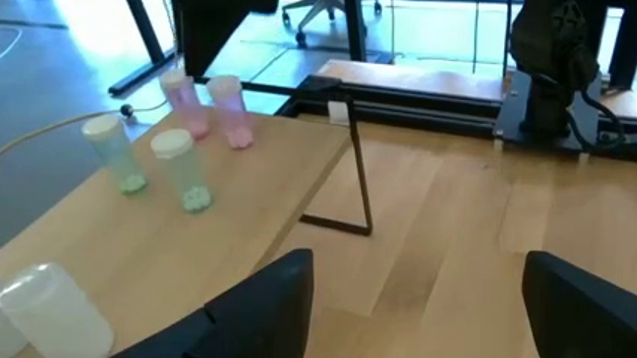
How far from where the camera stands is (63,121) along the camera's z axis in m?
2.617

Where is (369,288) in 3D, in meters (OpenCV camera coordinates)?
(0.052, 0.110, 0.479)

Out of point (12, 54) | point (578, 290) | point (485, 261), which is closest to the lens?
point (578, 290)

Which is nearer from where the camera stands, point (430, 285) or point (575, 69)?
point (430, 285)

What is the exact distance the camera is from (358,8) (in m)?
2.281

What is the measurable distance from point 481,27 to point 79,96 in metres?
2.269

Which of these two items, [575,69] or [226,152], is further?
[575,69]

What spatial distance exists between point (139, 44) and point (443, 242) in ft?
10.548

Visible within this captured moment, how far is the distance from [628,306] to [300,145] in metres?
0.371

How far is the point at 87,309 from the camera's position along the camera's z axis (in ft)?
0.935

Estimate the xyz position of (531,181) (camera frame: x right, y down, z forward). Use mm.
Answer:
(260, 3, 561)

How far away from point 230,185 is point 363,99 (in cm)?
40.1

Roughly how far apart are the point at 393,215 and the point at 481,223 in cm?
10.0

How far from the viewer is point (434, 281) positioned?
18.53 inches

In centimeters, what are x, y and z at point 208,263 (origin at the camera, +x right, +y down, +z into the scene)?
(-7.4, 5.8, 33.9)

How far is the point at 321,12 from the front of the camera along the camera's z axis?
3.108 meters

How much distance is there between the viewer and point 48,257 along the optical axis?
369 millimetres

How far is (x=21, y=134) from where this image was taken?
2562 mm

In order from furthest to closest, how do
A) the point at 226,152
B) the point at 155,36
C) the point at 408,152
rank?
the point at 155,36 → the point at 408,152 → the point at 226,152

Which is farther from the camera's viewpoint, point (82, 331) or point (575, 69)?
point (575, 69)

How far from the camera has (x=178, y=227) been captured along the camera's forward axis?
373 mm

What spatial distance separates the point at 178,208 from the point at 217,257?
71mm

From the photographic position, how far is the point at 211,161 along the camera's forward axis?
43.4 centimetres
